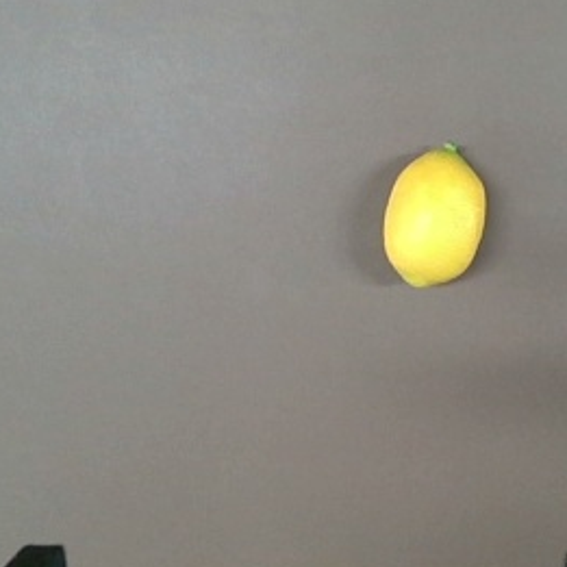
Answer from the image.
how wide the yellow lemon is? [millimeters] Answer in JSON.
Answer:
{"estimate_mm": 65}
